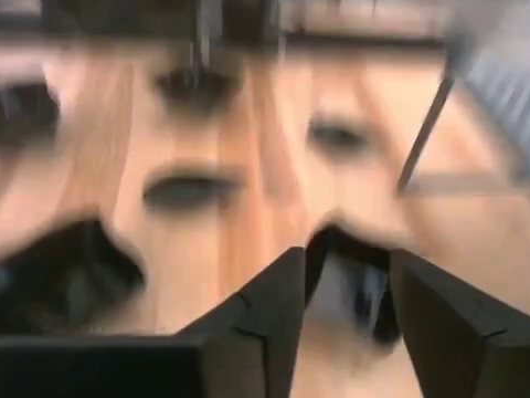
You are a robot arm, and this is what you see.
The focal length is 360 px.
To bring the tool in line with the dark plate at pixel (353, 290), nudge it right.
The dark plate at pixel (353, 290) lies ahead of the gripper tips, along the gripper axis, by 14.9 centimeters.
